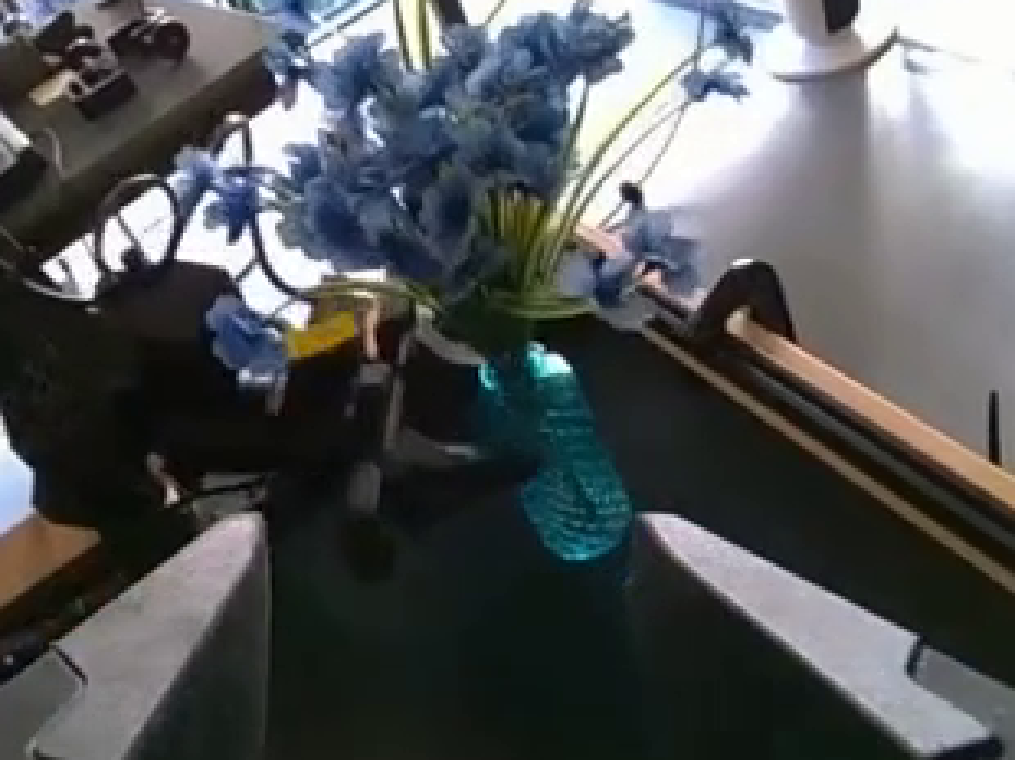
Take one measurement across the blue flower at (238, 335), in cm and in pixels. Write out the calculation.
True size ≈ 4.6 cm
Edges: (206, 313), (284, 368)
Size in the image = √((284 − 206)² + (368 − 313)²) = 95 px
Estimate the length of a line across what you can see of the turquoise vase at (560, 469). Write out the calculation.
True size ≈ 12.2 cm
Edges: (509, 352), (599, 556)
Size in the image = √((599 − 509)² + (556 − 352)²) = 223 px
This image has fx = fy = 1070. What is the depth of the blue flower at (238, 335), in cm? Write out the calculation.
Depth = focal length × true size ÷ size in the image = 1070 × 4.6 ÷ 95 = 51.8 cm
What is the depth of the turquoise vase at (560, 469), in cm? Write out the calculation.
Depth = focal length × true size ÷ size in the image = 1070 × 12.2 ÷ 223 = 58.5 cm
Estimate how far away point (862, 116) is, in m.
2.26
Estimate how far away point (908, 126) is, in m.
2.18
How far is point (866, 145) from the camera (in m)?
2.19
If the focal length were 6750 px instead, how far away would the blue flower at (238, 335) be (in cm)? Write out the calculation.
Depth = focal length × true size ÷ size in the image = 6750 × 4.6 ÷ 95 = 326.8 cm
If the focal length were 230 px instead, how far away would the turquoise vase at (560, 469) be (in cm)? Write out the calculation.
Depth = focal length × true size ÷ size in the image = 230 × 12.2 ÷ 223 = 12.6 cm
